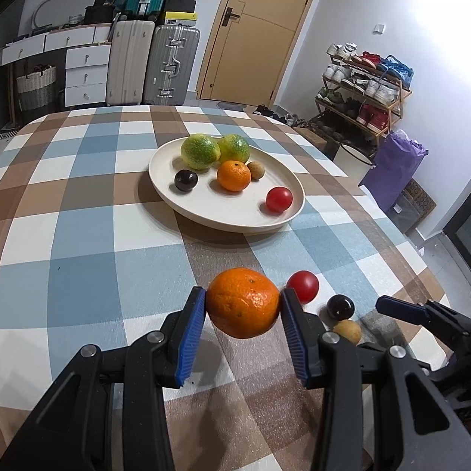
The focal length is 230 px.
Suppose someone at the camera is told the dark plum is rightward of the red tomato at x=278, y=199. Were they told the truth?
no
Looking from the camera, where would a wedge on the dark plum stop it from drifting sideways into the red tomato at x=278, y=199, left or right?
right
